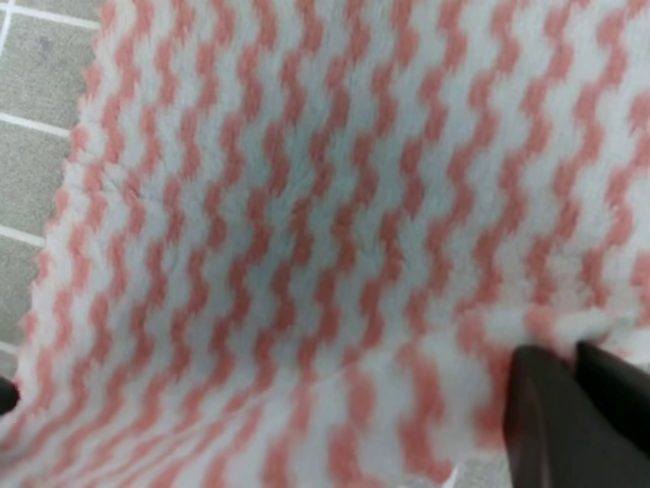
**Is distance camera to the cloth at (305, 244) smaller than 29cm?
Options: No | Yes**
Yes

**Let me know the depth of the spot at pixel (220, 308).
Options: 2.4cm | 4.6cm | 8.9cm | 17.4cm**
17.4cm

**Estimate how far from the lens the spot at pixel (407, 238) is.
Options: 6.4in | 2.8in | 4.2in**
6.4in

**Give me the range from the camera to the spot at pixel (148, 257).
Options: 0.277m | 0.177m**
0.177m

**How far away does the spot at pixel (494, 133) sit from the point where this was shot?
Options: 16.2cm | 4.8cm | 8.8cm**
16.2cm

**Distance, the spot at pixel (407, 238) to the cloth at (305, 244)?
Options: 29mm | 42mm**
29mm

